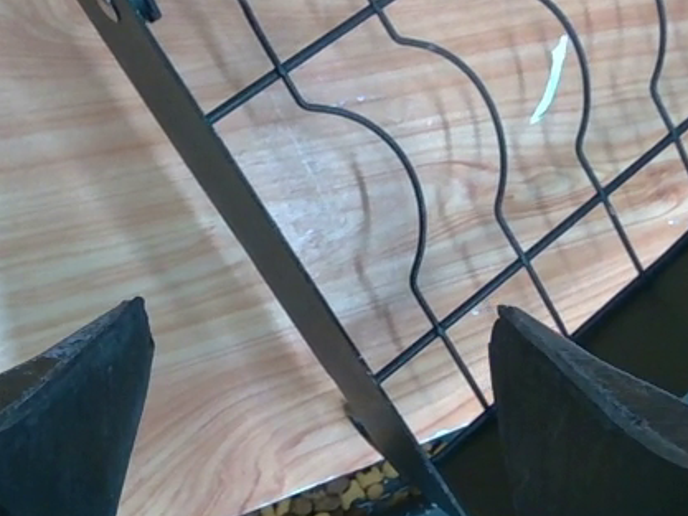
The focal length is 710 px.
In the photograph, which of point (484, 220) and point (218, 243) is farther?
point (484, 220)

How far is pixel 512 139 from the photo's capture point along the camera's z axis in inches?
9.73

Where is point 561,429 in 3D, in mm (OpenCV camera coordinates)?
(33, 26, 110)

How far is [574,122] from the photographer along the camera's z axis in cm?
25.6

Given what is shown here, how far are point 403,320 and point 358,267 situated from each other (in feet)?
0.08

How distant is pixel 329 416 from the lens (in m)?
0.23

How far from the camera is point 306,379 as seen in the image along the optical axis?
8.99 inches

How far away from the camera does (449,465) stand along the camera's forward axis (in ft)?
0.71

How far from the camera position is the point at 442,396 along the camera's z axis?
248 mm

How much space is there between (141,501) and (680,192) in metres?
0.22

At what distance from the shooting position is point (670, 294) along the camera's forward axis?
9.51 inches

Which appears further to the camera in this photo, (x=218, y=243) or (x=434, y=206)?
(x=434, y=206)

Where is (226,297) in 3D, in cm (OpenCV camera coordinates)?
(-3.6, 1.2, 21.7)

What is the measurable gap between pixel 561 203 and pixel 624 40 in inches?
2.56

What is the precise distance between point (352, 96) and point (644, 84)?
0.385ft

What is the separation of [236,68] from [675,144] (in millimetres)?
171

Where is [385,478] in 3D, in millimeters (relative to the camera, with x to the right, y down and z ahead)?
(15, 80, 261)

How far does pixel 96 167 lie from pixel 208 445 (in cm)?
9.0

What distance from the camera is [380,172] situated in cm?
23.1

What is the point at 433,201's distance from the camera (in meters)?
0.24

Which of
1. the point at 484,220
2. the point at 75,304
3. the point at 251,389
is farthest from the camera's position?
the point at 484,220

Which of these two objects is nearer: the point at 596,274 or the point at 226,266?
the point at 226,266

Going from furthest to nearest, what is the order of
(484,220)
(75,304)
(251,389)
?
(484,220) > (251,389) > (75,304)
